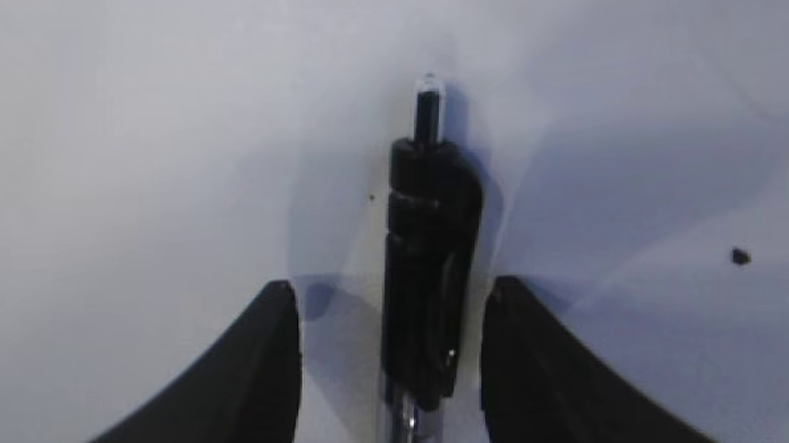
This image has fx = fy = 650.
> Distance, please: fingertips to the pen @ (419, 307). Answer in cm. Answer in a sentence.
The gap from the gripper tips to the pen @ (419, 307) is around 0.9 cm.
